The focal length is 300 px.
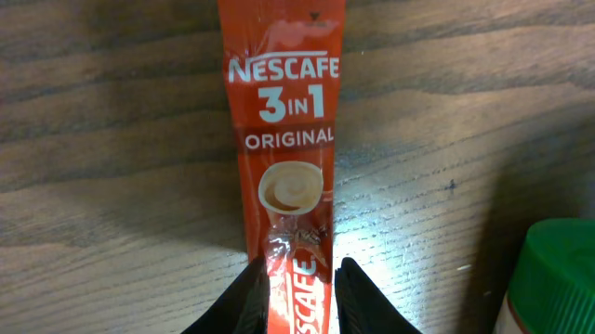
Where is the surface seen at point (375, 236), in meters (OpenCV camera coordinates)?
(0.027, 0.025, 0.109)

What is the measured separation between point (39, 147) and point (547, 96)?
0.16m

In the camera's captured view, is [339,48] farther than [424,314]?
No

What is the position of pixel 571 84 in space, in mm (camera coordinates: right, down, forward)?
(89, -27, 98)

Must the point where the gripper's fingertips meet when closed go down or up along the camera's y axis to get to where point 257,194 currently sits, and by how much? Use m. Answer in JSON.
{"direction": "up", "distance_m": 0.026}

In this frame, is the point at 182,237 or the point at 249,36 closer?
the point at 249,36

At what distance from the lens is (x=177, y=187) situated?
3.76 inches

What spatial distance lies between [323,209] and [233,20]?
2.20 inches

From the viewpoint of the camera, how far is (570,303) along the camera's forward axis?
81 mm

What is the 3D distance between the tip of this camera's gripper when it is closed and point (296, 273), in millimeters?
0

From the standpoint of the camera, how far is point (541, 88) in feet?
0.32

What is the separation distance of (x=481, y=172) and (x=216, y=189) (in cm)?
9.1

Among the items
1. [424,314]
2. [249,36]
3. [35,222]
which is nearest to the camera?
[249,36]

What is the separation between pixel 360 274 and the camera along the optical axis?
0.08m

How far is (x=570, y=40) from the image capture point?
0.09m

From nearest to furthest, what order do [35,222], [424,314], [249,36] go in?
[249,36]
[35,222]
[424,314]

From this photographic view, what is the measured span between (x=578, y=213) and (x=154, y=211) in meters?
0.15

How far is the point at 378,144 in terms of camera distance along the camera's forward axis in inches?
3.85

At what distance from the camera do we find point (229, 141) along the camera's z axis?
0.09 meters

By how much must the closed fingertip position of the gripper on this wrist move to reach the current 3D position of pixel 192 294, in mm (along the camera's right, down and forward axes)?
(-38, 12, 13)

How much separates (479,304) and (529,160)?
2.47 inches

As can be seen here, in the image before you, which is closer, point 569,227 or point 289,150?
point 289,150

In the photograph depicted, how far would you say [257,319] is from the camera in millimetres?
79

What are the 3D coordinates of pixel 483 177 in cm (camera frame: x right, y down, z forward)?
(6.5, 0.4, 10.6)

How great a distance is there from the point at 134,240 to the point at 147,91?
0.162ft

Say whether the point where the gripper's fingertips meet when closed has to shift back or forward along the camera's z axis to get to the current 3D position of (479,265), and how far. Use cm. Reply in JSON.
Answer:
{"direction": "forward", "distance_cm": 2.3}

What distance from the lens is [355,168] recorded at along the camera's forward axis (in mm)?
100
